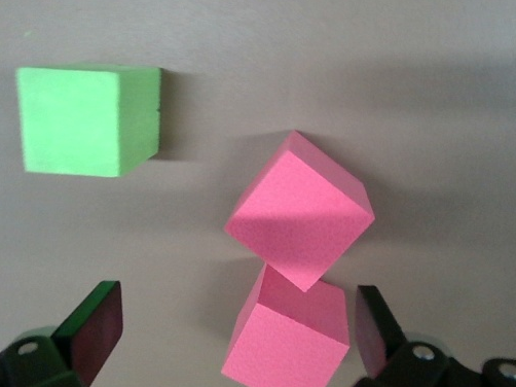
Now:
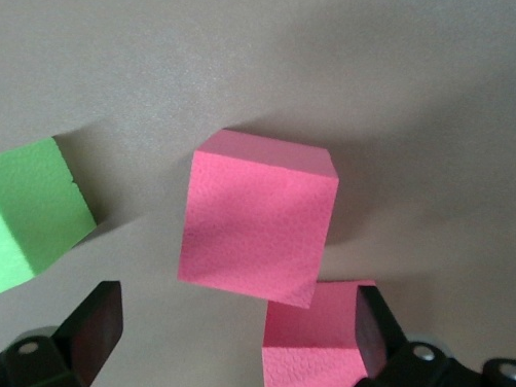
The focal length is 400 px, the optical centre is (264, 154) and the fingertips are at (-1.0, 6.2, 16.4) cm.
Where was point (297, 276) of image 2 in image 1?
[310, 267]
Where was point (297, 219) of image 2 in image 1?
[331, 230]
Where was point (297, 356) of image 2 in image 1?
[278, 320]
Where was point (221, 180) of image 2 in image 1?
[293, 179]
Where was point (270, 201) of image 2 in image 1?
[320, 209]
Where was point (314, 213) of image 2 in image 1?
[345, 232]
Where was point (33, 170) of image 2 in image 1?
[142, 92]
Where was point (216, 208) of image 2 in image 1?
[278, 196]
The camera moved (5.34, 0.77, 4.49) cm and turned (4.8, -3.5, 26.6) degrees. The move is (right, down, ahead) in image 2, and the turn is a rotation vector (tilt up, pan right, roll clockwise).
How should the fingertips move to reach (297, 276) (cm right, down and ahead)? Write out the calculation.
Match in image 1: (310, 267)
Lens distortion: small
With the camera's turn undone = (310, 267) rotated by (-4.8, 3.5, -26.6) degrees = (391, 265)
Parallax in x = 391 - 297 = 94 px
Pixels from centre = 391 - 264 = 127 px
Depth = (focal length * move right - pixels from centre * move ahead) / parallax = (400 * 5.34 - 127 * 4.49) / 94 = (2136 - 570.23) / 94 = 1565.77 / 94 = 16.7 cm
Right of the camera = (x - centre x) * depth / focal length = (297 - 264) * 16.7 / 400 = 1.4 cm
Down from the camera = (y - centre y) * depth / focal length = (276 - 154) * 16.7 / 400 = 5.1 cm
Offset = (right, down, depth) - fingertips = (1.4, 5.1, 16.7) - (-1.0, 6.2, 16.4) = (2.4, -1.1, 0.3) cm
Would closing now pinch that exact spot? maybe
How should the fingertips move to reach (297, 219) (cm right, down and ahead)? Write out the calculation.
Match in image 1: (331, 230)
Lens distortion: small
With the camera's turn undone = (331, 230) rotated by (-4.8, 3.5, -26.6) degrees = (393, 220)
Parallax in x = 393 - 297 = 96 px
Pixels from centre = 393 - 264 = 129 px
Depth = (focal length * move right - pixels from centre * move ahead) / parallax = (400 * 5.34 - 129 * 4.49) / 96 = (2136 - 579.21) / 96 = 1556.79 / 96 = 16.2 cm
Right of the camera = (x - centre x) * depth / focal length = (297 - 264) * 16.2 / 400 = 1.3 cm
Down from the camera = (y - centre y) * depth / focal length = (219 - 154) * 16.2 / 400 = 2.6 cm
Offset = (right, down, depth) - fingertips = (1.3, 2.6, 16.2) - (-1.0, 6.2, 16.4) = (2.3, -3.6, -0.2) cm
Would closing now pinch that exact spot? no
